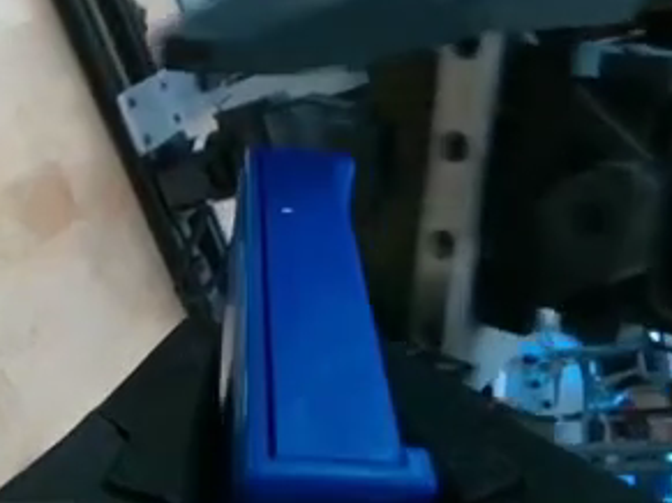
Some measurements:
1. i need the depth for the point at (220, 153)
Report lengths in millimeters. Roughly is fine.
About 576 millimeters
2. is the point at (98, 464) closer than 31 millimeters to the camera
No
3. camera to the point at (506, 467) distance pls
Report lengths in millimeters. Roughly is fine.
About 68 millimeters
